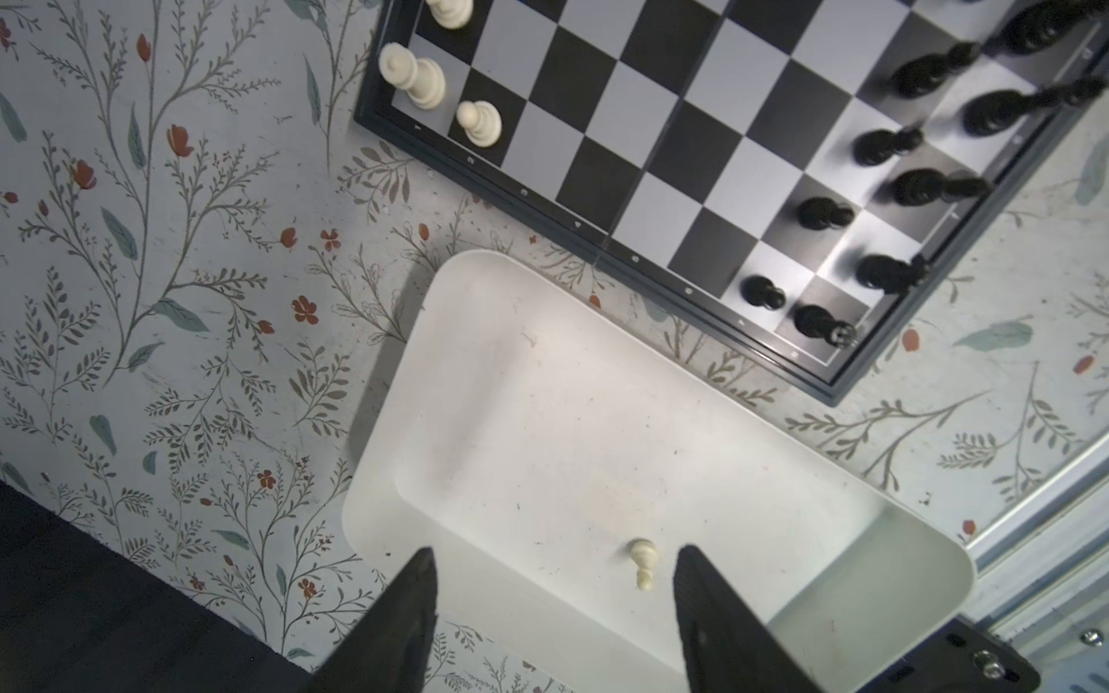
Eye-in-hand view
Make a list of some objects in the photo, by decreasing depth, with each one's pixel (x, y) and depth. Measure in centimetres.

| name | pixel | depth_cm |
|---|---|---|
| white plastic bin | [555, 466] | 22.9 |
| white chess piece | [644, 554] | 22.6 |
| black chess piece | [758, 291] | 16.4 |
| black chess piece | [812, 321] | 16.3 |
| white chess piece | [481, 121] | 15.8 |
| white chess piece | [423, 79] | 15.7 |
| black and white chessboard | [754, 170] | 15.6 |
| black chess piece | [814, 213] | 15.2 |
| black chess piece | [890, 275] | 14.7 |
| black chess piece | [919, 187] | 14.4 |
| black chess piece | [876, 147] | 14.3 |
| black chess piece | [920, 77] | 13.6 |

